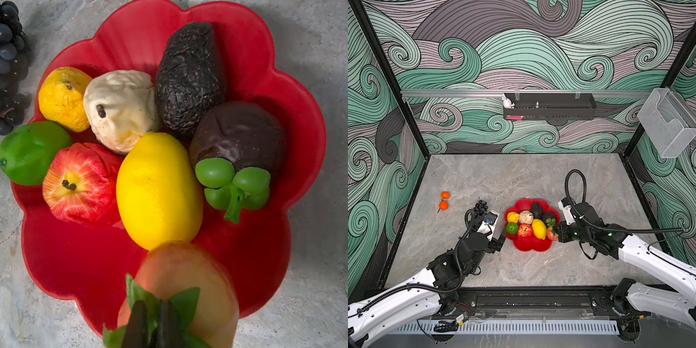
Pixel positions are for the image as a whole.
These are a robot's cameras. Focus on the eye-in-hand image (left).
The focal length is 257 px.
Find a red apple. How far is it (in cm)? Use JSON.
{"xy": [79, 184], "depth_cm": 19.6}
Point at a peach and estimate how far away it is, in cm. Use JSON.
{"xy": [179, 283], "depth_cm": 10.4}
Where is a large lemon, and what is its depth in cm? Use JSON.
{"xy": [157, 190], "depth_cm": 17.6}
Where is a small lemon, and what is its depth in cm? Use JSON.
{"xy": [63, 99], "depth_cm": 21.8}
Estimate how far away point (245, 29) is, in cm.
19.3
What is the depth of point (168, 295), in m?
0.101
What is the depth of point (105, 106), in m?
0.184
